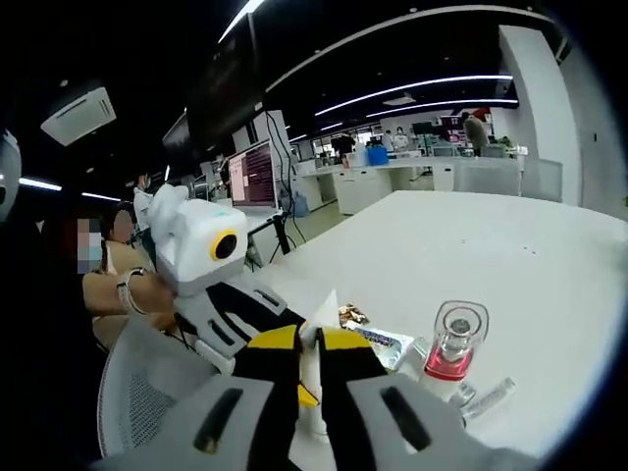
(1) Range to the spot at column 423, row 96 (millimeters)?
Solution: 3961 mm
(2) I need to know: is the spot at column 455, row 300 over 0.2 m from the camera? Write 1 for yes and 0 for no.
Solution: 1
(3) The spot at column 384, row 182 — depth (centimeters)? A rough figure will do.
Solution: 265 cm
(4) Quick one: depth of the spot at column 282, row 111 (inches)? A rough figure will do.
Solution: 176 in
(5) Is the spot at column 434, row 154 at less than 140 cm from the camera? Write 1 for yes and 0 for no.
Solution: 0
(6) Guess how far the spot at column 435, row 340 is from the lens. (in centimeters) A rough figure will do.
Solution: 11 cm
